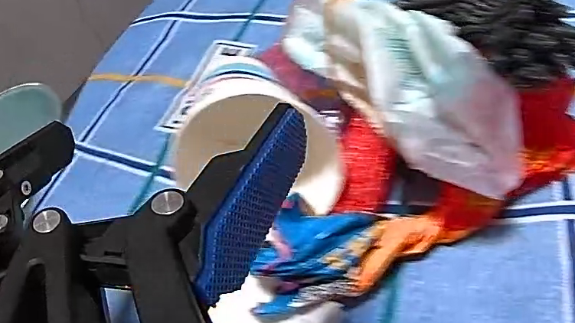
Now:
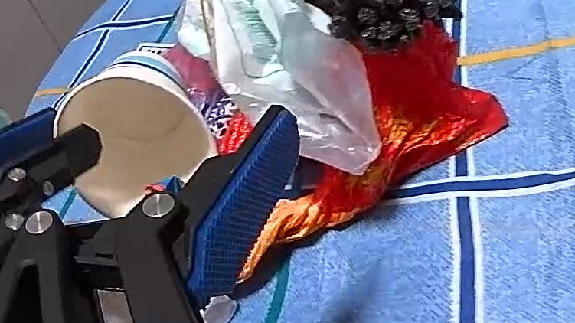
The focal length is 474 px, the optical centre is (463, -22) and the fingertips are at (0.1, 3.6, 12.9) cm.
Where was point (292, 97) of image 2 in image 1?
[435, 124]
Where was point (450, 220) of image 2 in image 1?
[560, 240]
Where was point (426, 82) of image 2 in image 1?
[545, 114]
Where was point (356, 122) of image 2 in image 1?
[499, 152]
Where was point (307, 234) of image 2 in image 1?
[424, 249]
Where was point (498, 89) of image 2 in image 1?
out of view
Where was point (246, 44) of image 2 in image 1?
[390, 71]
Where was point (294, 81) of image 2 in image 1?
[440, 109]
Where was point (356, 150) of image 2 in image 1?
[498, 176]
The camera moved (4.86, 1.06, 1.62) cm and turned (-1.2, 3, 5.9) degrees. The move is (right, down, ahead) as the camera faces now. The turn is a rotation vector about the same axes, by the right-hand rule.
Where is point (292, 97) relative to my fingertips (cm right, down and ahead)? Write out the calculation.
Same point in image 1: (435, 124)
Lens distortion: too large to triangulate
Estimated depth ≈ 15.2 cm
Right of the camera ≈ -5.9 cm
Down from the camera ≈ 4.1 cm
Offset = (right, down, depth) − fingertips = (-5.9, 4.1, 15.2) − (0.1, 3.6, 12.9) = (-6.0, 0.5, 2.3) cm
Between the fingers? no
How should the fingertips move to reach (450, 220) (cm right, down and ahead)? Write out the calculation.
Same point in image 1: (560, 240)
Lens distortion: too large to triangulate
Estimated depth ≈ 16.9 cm
Right of the camera ≈ -0.5 cm
Down from the camera ≈ 9.5 cm
Offset = (right, down, depth) − fingertips = (-0.5, 9.5, 16.9) − (0.1, 3.6, 12.9) = (-0.6, 5.9, 4.0) cm
Between the fingers? no
